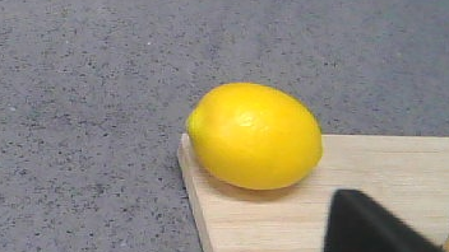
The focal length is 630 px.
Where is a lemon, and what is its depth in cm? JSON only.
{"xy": [255, 138], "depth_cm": 36.0}
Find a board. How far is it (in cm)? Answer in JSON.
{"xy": [260, 237], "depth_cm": 37.1}
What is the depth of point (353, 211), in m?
0.10
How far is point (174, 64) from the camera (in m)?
0.53
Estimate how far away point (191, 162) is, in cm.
41.2
